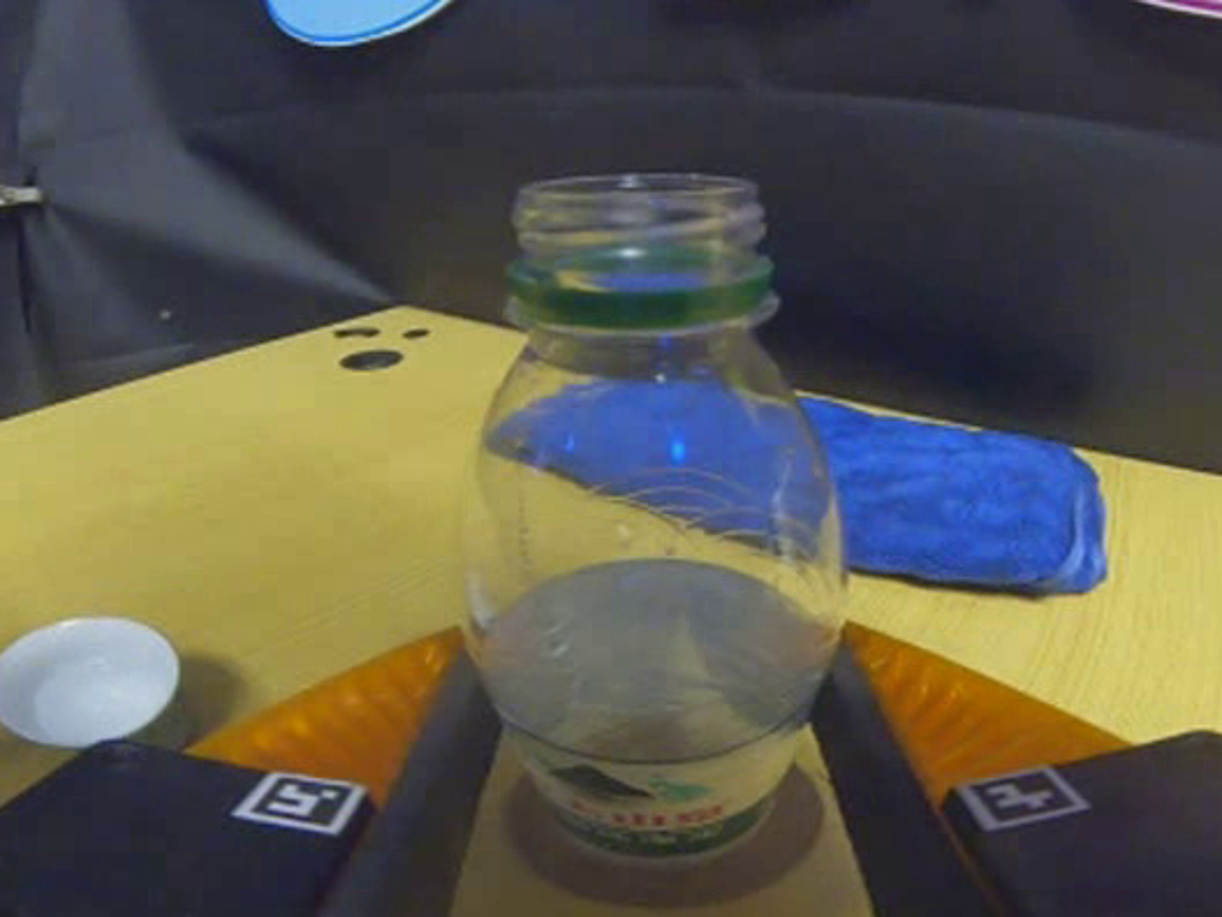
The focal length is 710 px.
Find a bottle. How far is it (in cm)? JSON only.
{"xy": [653, 529], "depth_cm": 9.7}
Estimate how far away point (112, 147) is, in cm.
57.2
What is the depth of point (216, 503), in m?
0.326
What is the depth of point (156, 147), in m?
0.594
